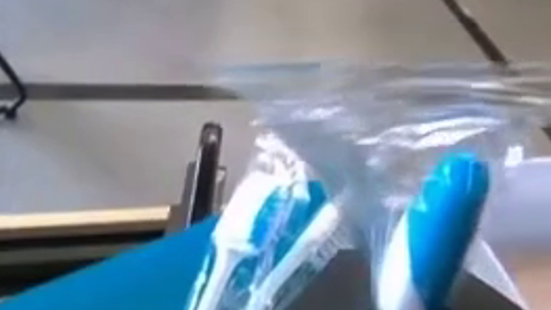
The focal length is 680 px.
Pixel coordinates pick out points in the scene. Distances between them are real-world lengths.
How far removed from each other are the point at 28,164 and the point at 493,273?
1487mm

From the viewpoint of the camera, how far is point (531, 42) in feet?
8.230

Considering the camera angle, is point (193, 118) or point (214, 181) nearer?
point (214, 181)

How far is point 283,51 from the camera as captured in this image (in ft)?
7.063

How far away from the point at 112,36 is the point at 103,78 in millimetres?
229

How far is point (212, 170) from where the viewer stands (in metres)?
0.305

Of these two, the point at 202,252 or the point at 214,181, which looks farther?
the point at 214,181

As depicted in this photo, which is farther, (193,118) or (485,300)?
(193,118)

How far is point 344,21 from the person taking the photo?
93.61 inches

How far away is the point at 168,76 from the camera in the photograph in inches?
76.36

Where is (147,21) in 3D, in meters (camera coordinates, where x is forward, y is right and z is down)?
(2.161, -0.393, -0.413)

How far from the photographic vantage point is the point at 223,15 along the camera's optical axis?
89.26 inches

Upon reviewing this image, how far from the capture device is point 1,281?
0.267m

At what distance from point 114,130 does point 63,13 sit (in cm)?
58.6

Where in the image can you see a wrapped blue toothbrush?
[430,223]

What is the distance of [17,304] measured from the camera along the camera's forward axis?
0.647 ft

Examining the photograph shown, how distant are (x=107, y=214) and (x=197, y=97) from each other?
1.601m

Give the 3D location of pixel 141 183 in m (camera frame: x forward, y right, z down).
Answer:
(1.586, -0.305, 0.066)
